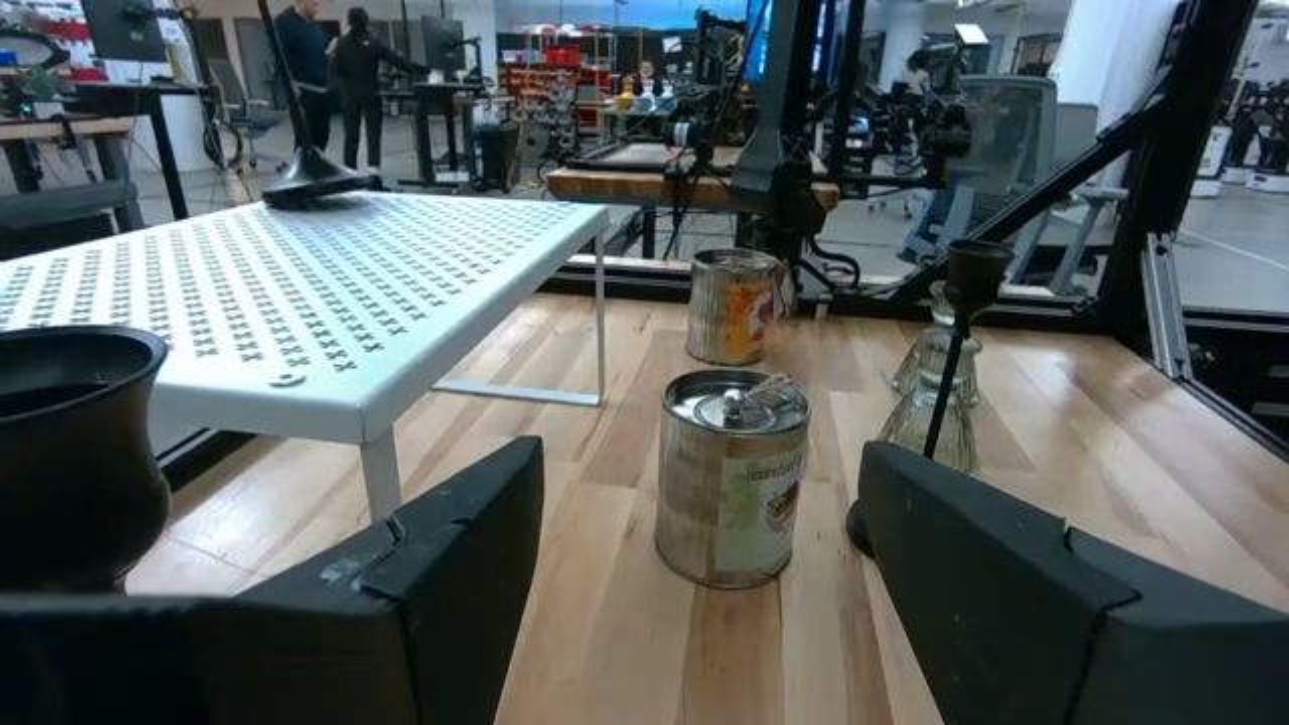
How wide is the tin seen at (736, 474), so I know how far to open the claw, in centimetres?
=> 7 centimetres
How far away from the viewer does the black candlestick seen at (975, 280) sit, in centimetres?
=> 31 centimetres
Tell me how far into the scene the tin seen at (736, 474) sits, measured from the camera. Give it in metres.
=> 0.31 metres
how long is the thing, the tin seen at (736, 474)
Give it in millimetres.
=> 112 millimetres
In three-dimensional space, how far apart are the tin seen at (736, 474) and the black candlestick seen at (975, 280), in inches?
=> 6 inches
